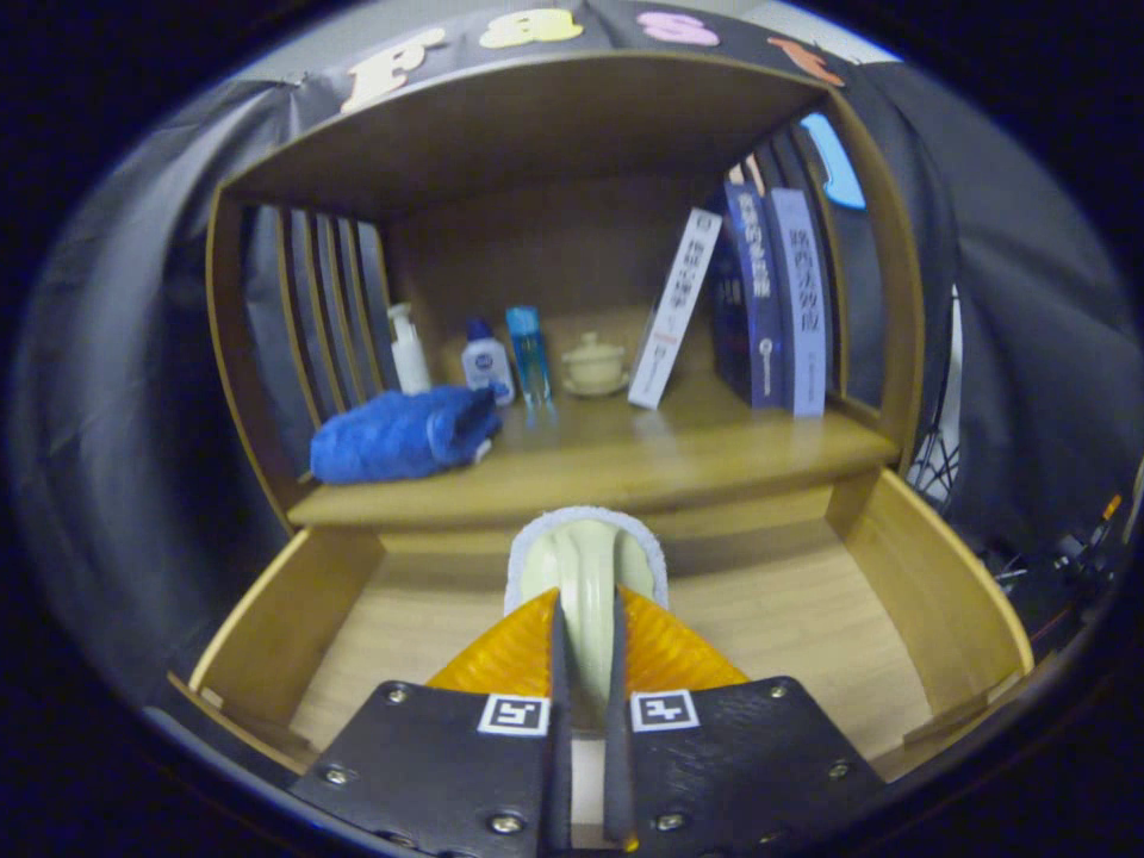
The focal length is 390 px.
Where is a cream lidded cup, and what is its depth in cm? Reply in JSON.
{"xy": [595, 362], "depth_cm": 45.3}
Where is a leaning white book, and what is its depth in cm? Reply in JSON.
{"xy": [673, 308], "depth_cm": 36.6}
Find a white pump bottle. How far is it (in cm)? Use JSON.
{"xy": [408, 348], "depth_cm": 45.7}
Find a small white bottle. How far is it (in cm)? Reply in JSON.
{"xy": [487, 360], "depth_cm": 48.5}
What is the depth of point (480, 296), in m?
0.514
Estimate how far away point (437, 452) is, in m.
0.305
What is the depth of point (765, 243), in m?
0.294
